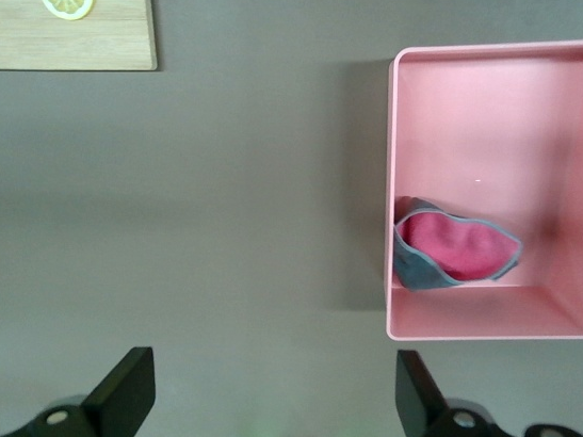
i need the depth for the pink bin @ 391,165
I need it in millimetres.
~410 millimetres.
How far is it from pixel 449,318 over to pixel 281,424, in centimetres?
~34.6 centimetres.
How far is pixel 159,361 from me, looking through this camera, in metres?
~0.648 metres.
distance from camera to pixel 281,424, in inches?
~26.7 inches.
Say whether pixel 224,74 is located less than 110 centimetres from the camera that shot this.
Yes.
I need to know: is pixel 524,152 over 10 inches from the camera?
Yes.
